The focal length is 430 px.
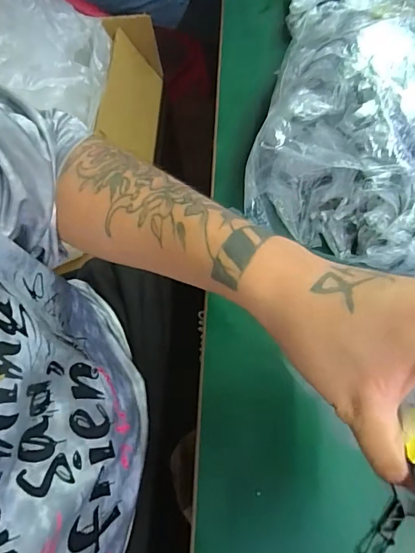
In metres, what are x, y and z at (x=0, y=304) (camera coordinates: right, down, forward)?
(-0.123, 0.015, 0.270)

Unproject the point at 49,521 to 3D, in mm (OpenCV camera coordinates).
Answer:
(-98, 151, 301)

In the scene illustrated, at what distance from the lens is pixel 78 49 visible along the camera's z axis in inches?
26.90

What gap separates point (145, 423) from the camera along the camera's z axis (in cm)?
48.4

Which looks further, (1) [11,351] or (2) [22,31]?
(2) [22,31]

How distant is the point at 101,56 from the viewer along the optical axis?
2.390 feet

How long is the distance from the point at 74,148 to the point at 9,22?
392mm

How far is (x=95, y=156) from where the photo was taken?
0.32 m

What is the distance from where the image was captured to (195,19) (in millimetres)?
1001

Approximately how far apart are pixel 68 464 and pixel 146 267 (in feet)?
0.49

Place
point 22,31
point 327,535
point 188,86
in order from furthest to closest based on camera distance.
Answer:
point 188,86 → point 22,31 → point 327,535

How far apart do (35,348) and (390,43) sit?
0.37m

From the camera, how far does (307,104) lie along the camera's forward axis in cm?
35.3

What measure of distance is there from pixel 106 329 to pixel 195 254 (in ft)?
0.88

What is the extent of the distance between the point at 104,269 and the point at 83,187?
0.897 ft

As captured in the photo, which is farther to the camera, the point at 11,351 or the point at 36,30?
the point at 36,30

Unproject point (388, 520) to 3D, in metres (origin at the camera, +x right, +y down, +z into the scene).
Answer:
(0.149, 0.196, 0.379)

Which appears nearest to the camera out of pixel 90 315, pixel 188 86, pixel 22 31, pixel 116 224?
pixel 116 224

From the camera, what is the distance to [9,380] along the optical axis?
10.49 inches

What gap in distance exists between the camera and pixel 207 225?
0.916 feet

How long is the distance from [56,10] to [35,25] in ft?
0.33

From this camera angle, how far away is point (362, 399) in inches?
8.70

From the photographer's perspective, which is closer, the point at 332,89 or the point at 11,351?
the point at 11,351
